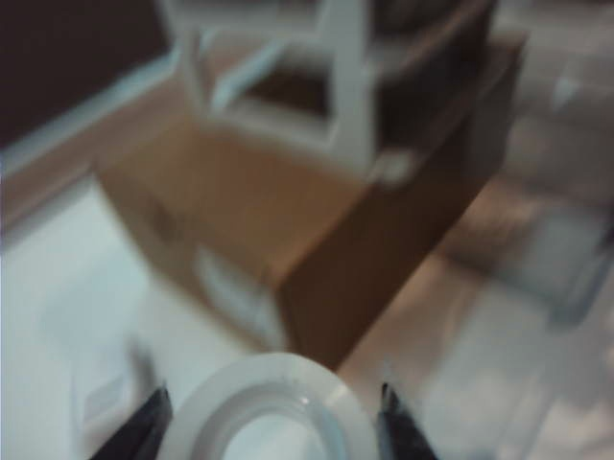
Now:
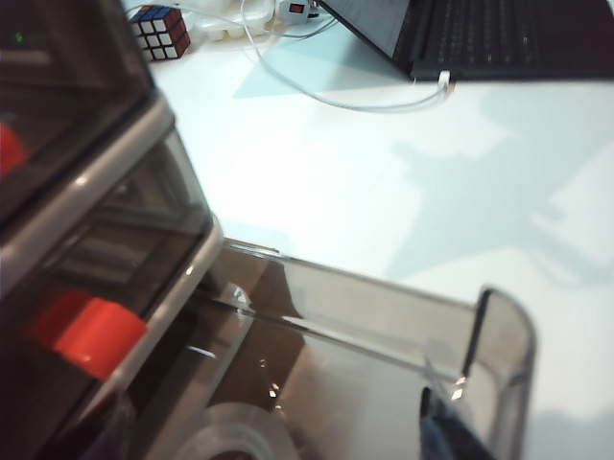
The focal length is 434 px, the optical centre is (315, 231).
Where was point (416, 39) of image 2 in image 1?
out of view
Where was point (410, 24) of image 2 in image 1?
out of view
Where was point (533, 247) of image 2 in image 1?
out of view
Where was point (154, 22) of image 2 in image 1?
out of view
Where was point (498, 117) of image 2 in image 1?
out of view
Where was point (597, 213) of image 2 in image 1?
out of view
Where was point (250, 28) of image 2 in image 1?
out of view
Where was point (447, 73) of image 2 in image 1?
out of view
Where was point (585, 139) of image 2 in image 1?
out of view
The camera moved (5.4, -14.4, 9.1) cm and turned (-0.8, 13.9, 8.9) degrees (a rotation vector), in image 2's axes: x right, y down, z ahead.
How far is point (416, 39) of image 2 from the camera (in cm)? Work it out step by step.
In image 1: out of view, so can't triangulate
Depth by eye ≈ 54.3 cm
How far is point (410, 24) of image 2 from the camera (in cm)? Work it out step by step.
In image 1: out of view, so can't triangulate
Depth by eye ≈ 57.0 cm
